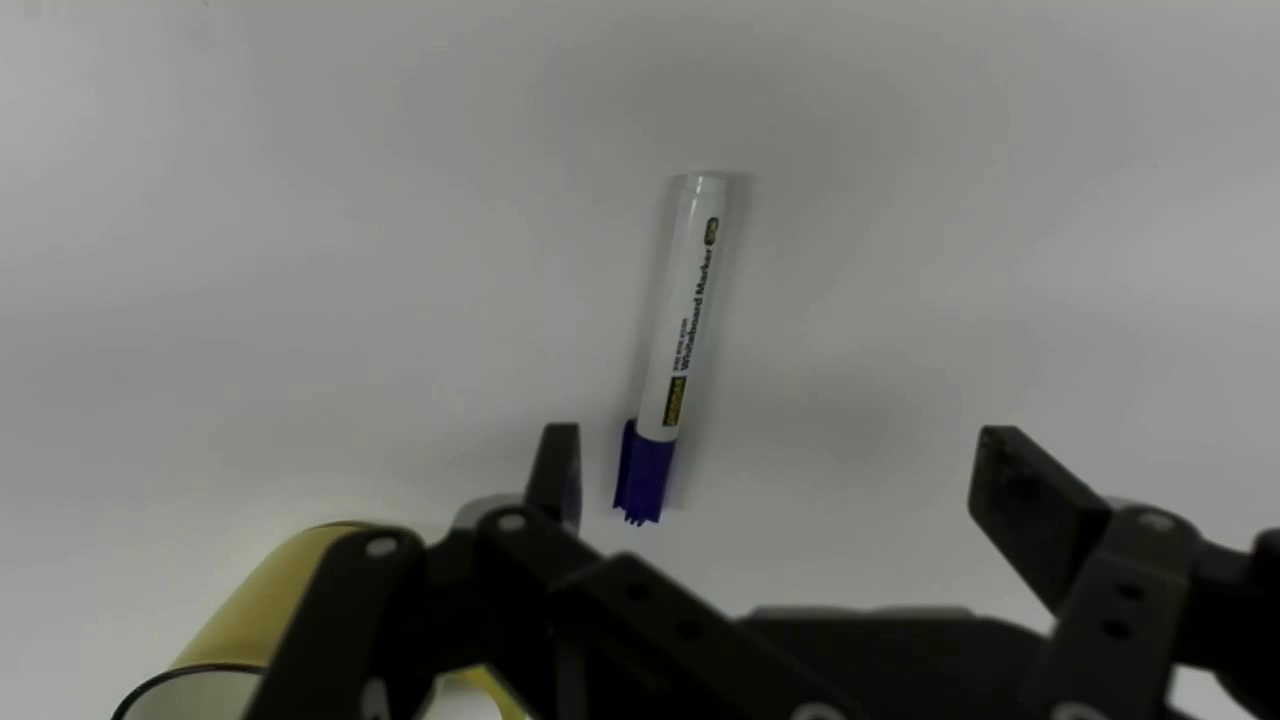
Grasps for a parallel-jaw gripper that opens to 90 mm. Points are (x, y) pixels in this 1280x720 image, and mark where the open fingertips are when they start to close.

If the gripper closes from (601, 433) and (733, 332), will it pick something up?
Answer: No

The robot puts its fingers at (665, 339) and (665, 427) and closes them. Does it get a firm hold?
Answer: No

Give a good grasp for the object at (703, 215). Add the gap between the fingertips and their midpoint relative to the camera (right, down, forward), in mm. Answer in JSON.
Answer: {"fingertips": [[582, 363], [747, 404]], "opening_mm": 63, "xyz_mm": [8, 8, 269]}

